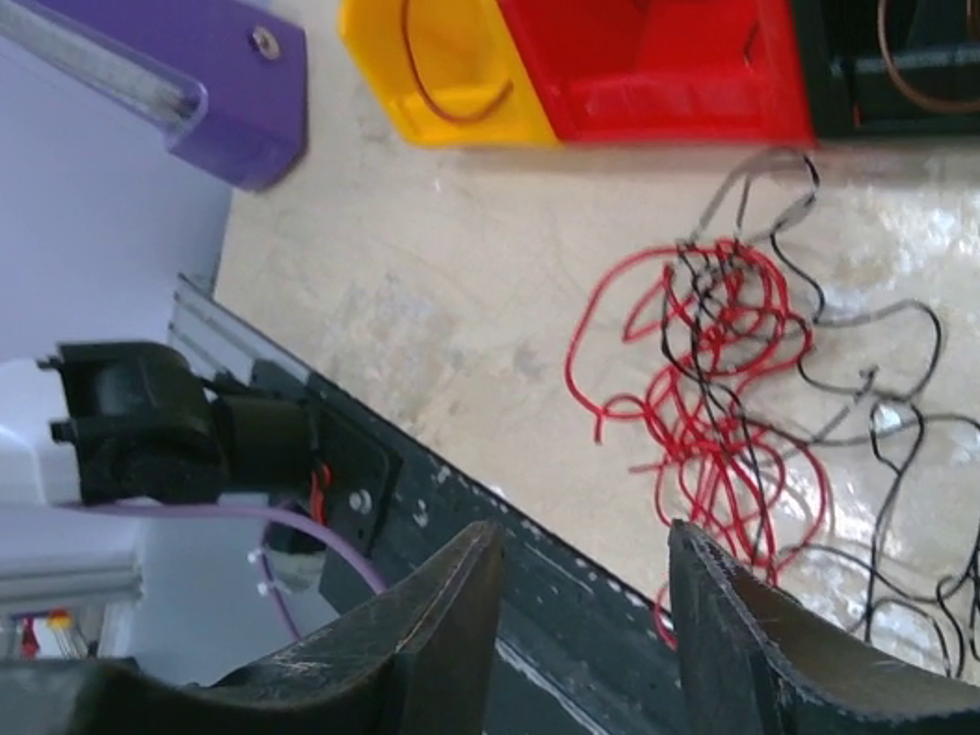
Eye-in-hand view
If the image is split into two equal columns numbered 0 and 1 from the left, which holds the red bin at (644, 56), column 0 or column 1?

column 1

To drag the red bin at (644, 56) toward the centre of the photo, which way should it be pulled, right or left?

left

